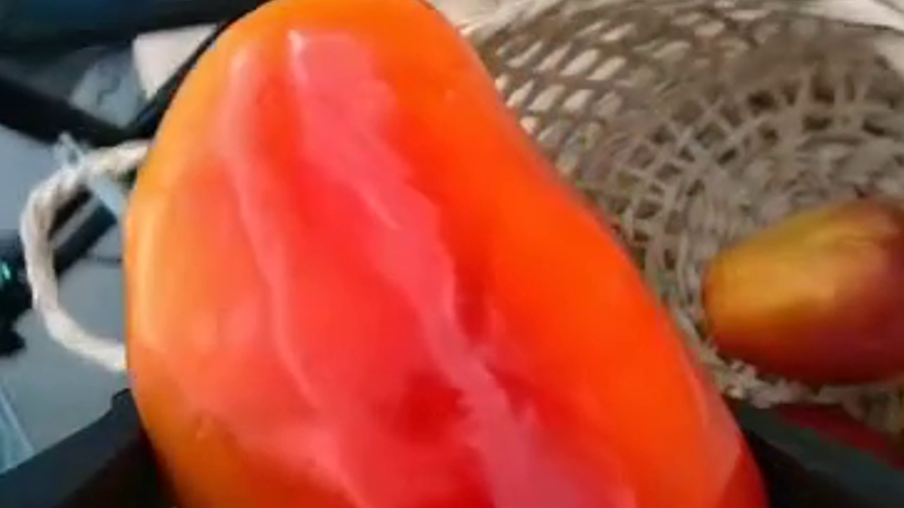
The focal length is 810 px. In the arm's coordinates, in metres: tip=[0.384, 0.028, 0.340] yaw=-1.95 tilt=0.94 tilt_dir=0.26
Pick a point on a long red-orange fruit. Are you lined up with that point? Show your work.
Long red-orange fruit: pixel (427, 404)
Going straight down, the gripper lands at: (447, 420)
Error right in the image: about 0.018 m (as if seen from straight overhead; perspective puts the point's pixel left of the landing spot)
Error up in the image: about -0.005 m
Image right, in the arm's axes = (cos(yaw), sin(yaw)) = (cos(-1.95), sin(-1.95)) = (-0.370, -0.929)
Image up, in the arm's axes = (-sin(yaw), cos(yaw)) = (0.929, -0.370)
Move = error right * image right + error up * image up = 0.018 * (-0.370, -0.929) + (-0.005) * (0.929, -0.370) = (-0.011, -0.015) m
New position = tip + move = (0.384, 0.028) + (-0.011, -0.015) = (0.373, 0.013) m
Distance to move = sqrt((-0.011)^2 + (-0.015)^2) = 0.019 m
Lined up (within 0.02 m)? 0.019 < 0.02, so yes
